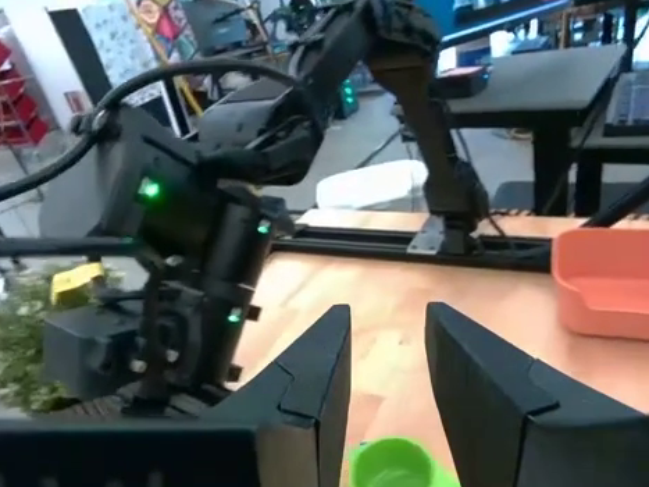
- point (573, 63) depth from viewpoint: 45.1 inches.
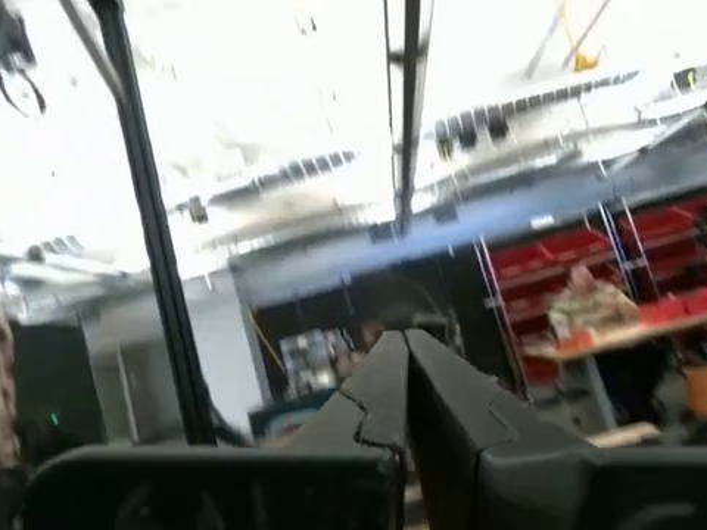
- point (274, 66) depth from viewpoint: 113.7 inches.
